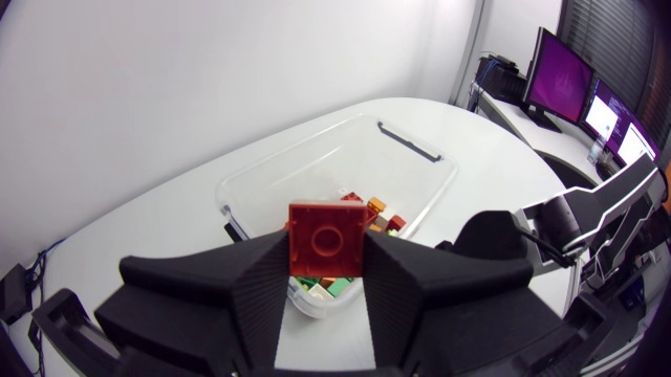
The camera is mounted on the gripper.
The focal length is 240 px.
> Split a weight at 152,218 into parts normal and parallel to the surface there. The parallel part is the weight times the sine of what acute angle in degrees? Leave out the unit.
0
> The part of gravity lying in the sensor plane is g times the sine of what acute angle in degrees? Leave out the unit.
44
